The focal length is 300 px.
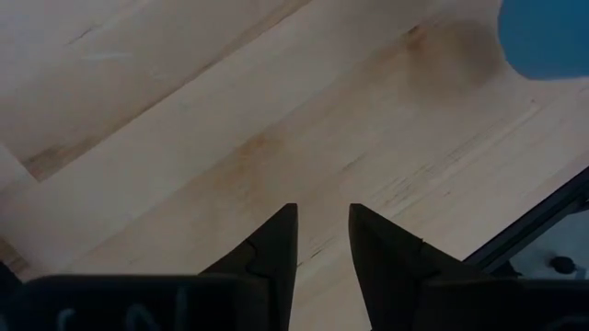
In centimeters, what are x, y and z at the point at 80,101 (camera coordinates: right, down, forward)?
(-12.0, -3.7, 16.3)

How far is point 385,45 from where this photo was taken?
181mm

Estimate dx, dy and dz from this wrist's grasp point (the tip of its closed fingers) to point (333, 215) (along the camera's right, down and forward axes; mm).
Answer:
(13, 11, 79)

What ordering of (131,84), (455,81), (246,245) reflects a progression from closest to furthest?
(246,245)
(131,84)
(455,81)

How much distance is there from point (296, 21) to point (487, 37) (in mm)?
123

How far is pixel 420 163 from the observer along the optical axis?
19.2 centimetres

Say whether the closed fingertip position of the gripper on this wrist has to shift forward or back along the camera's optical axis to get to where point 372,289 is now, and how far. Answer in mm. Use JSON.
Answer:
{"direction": "back", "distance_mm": 27}

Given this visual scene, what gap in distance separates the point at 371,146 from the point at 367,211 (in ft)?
0.311

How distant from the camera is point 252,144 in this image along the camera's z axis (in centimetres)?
17.8

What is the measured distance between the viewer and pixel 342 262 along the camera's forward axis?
193 mm

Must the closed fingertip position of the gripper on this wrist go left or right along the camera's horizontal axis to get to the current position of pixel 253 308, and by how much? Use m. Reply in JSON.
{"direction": "left", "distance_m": 0.017}

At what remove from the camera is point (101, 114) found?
0.541 ft

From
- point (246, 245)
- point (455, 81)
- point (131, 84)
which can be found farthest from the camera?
point (455, 81)

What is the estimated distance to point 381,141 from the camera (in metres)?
0.187

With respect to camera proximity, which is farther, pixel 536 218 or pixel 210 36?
pixel 536 218

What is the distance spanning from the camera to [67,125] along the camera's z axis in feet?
0.536

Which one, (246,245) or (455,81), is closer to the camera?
(246,245)

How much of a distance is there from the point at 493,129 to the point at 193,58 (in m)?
0.195

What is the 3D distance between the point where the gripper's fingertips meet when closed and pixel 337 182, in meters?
0.079

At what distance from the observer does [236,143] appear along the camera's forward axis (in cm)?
17.6

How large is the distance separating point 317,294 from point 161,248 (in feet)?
0.333

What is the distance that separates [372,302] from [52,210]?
181 millimetres

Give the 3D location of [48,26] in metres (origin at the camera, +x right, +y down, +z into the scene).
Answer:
(-0.132, -0.076, 0.157)

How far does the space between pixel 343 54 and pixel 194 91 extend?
0.296 feet

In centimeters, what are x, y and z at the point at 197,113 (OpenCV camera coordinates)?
(-5.7, -3.2, 17.2)

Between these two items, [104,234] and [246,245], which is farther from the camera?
[104,234]

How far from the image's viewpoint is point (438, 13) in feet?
0.600
